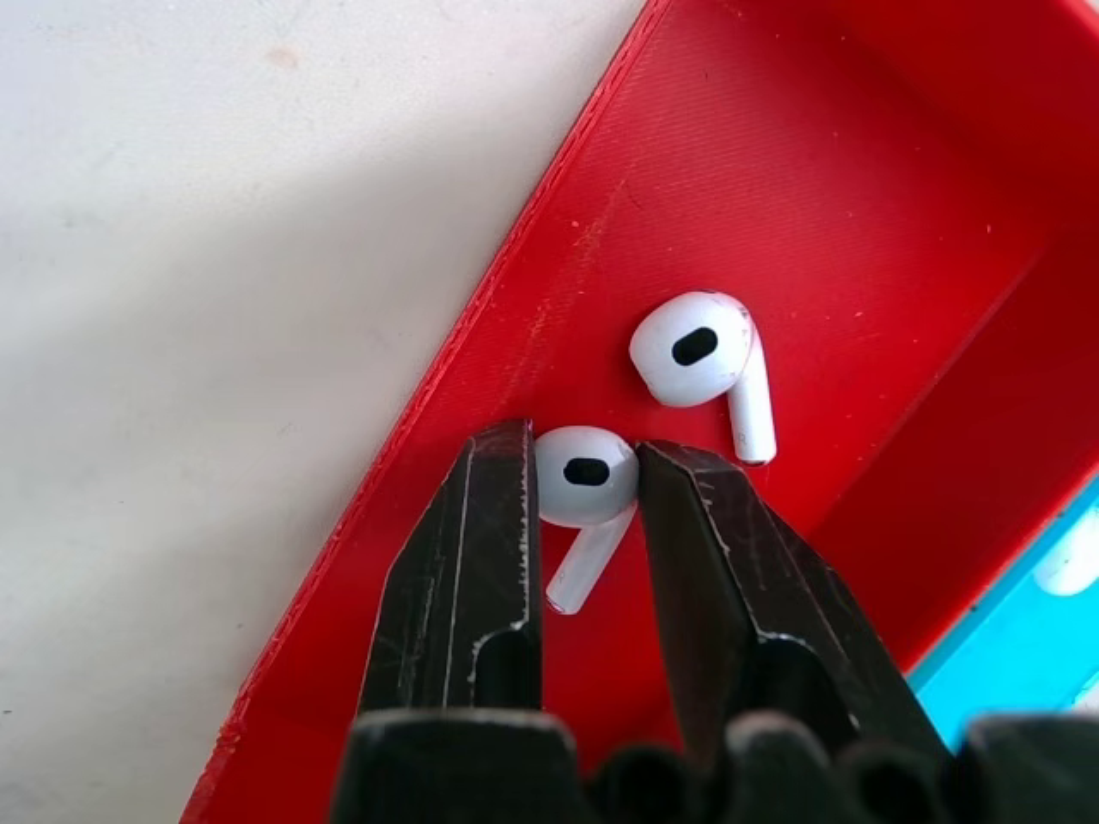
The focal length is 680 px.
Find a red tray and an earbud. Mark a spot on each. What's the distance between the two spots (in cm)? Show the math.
Red tray: pixel (871, 170), depth ≈ 9.7 cm
Earbud: pixel (696, 351), depth ≈ 9.5 cm
Difference across the image ≈ 3.7 cm
Depth difference = 9.7 - 9.5 = 0.2 cm
Straight-line distance = sqrt(difference across the image^2 + depth difference^2) = sqrt(3.7^2 + 0.2^2) = 3.7 cm
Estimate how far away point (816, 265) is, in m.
0.101
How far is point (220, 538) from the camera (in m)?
0.104
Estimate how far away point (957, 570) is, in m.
0.093
